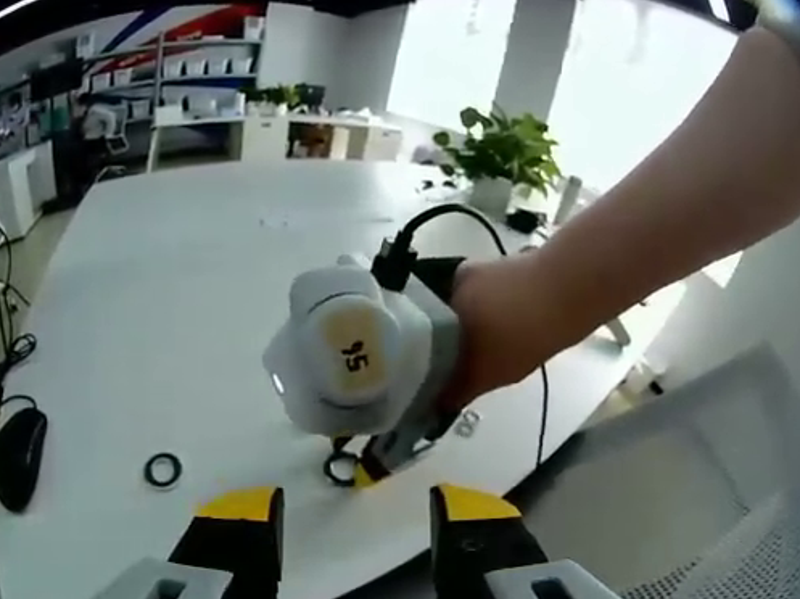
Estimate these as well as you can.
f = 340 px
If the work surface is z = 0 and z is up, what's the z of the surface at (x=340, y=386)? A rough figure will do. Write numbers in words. Eighteen centimetres.
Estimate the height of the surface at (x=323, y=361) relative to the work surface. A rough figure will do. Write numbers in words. Nineteen centimetres.
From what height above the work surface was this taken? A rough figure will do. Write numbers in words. Twenty-seven centimetres.
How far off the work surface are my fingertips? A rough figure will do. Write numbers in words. Fifteen centimetres.
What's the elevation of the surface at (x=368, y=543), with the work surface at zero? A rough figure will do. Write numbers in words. Zero centimetres.
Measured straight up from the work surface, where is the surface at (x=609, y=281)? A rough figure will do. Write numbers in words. Twenty-two centimetres.
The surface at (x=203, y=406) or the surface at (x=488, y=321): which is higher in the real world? The surface at (x=488, y=321).
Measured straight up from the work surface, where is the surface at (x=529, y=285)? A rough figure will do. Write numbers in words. Twenty centimetres.
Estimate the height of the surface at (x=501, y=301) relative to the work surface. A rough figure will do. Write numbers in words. Nineteen centimetres.
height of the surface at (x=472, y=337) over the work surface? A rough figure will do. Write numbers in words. Seventeen centimetres.
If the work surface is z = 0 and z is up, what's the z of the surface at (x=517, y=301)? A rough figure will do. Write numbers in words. Nineteen centimetres.
